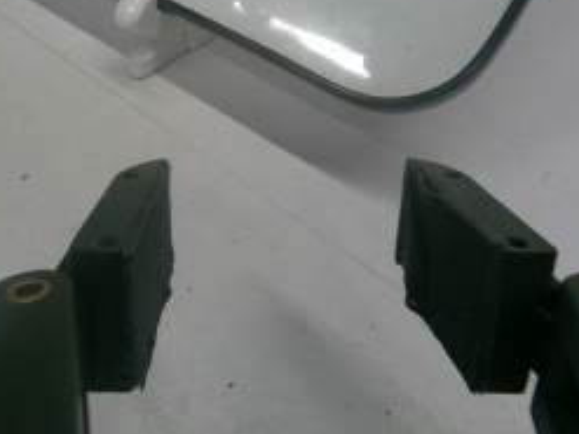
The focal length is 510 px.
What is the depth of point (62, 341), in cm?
5.7
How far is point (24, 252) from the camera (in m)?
0.155
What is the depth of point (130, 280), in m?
0.070
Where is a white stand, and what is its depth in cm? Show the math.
Location: (176, 36)
Opposite edges: (120, 0), (173, 57)
Size in the image = sqrt((173 - 120)^2 + (57 - 0)^2) = 78 px
Physical size: about 3.1 cm
Distance = focal length * physical size / size in the image = 510 * 3.1 / 78 = 20.3 cm
